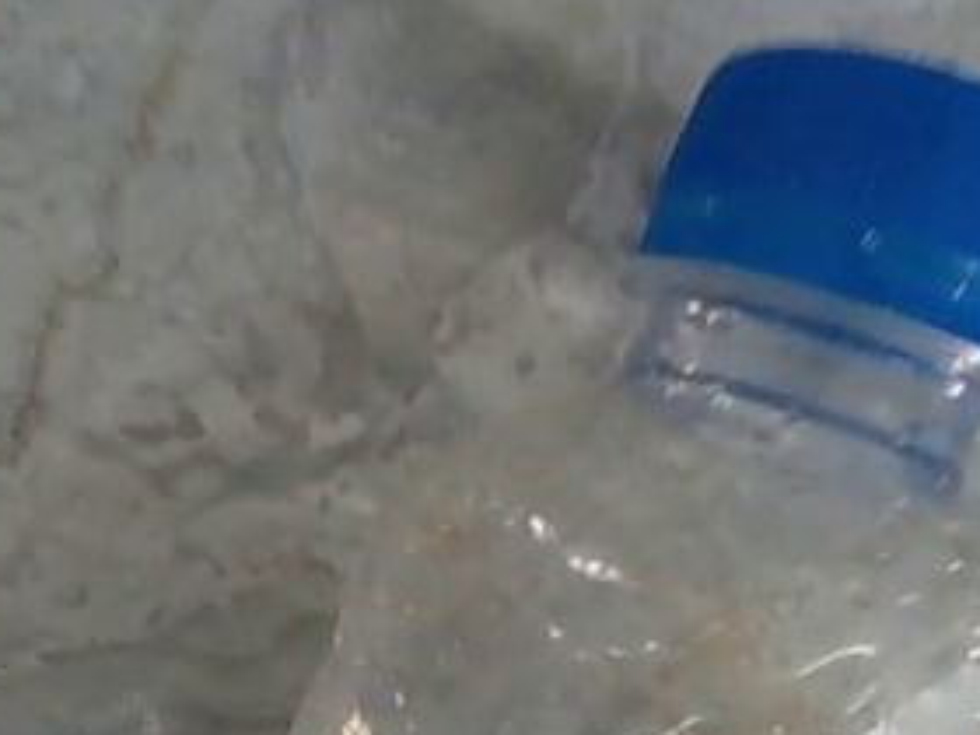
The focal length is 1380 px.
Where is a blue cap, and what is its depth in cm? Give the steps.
Location: (904, 187)
Endpoints: (847, 298), (920, 64)
Size in the image = √((920 - 847)² + (298 - 64)²) = 245 px
Real size ≈ 1.7 cm
Distance = focal length · real size / size in the image = 1380 · 1.7 / 245 = 9.6 cm
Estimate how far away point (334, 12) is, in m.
0.114
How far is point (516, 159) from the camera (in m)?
0.118
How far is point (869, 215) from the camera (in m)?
0.097
